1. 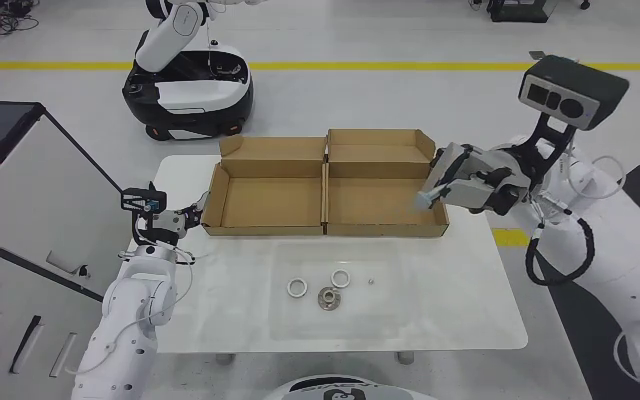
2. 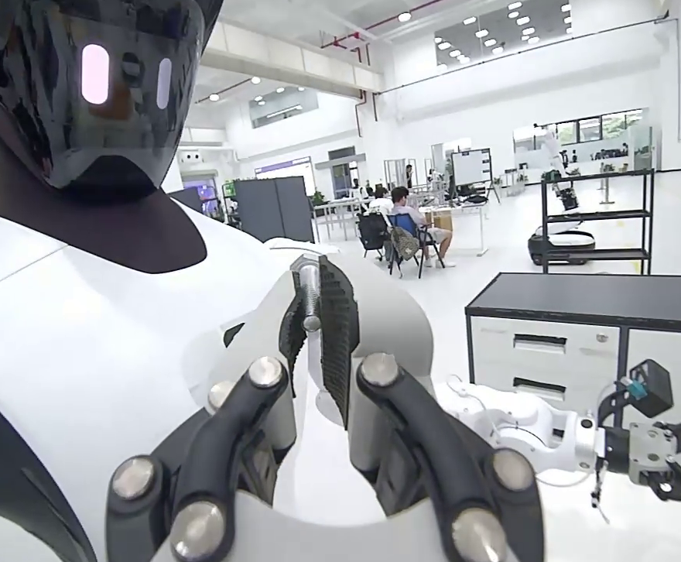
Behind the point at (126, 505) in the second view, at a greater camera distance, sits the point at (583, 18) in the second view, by 5.58 metres.
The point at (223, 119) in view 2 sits 6.88 metres from the camera.
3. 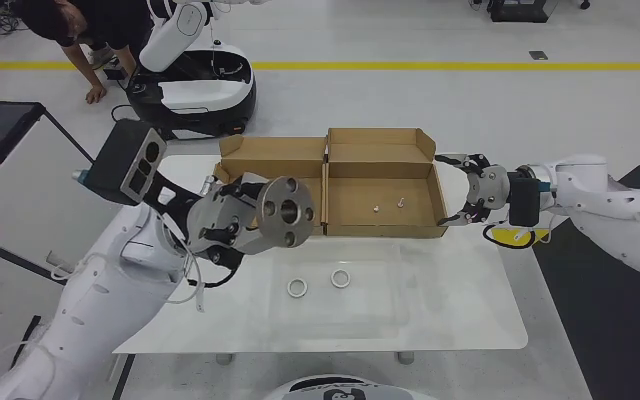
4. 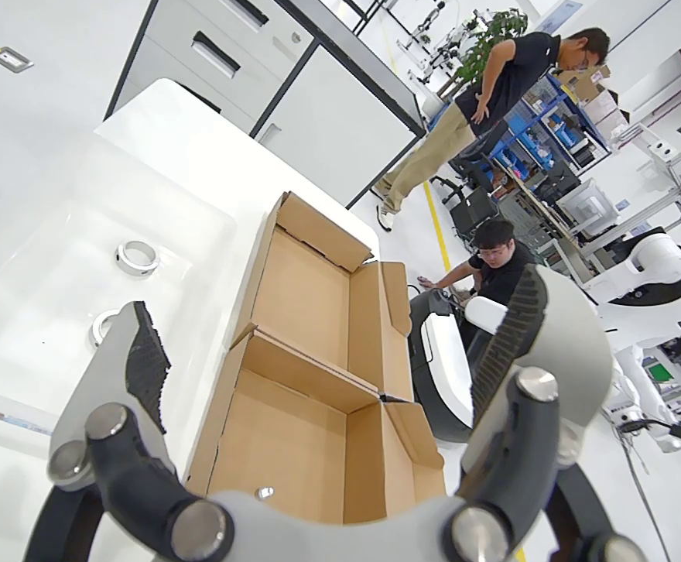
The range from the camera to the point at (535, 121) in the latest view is 4.26 metres.
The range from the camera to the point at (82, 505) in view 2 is 0.22 metres.
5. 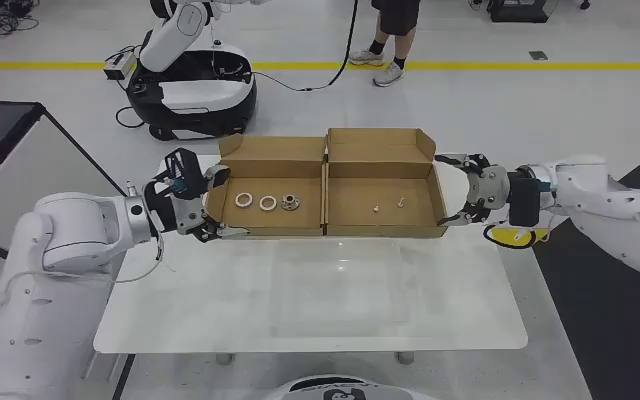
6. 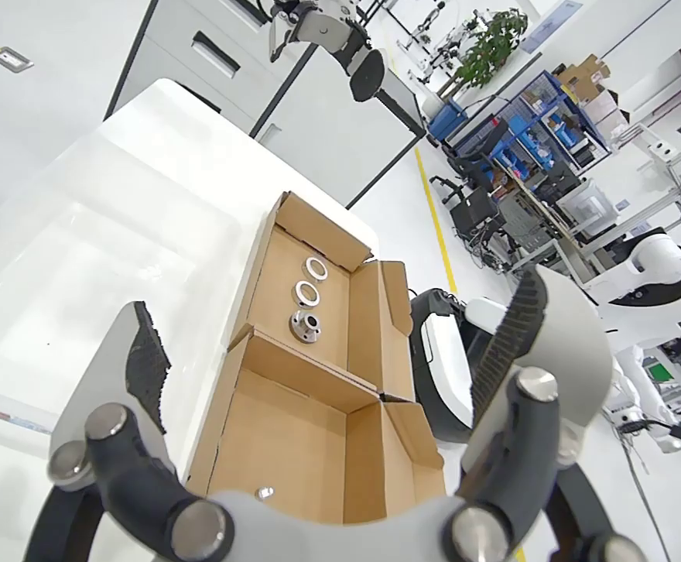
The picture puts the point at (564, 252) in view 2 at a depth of 3.85 metres.
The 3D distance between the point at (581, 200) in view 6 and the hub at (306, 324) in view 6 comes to 4.61 metres.
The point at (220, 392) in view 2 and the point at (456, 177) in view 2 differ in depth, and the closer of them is the point at (220, 392) in view 2.
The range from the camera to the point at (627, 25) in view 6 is 4.02 metres.
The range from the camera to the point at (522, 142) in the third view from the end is 4.30 metres.
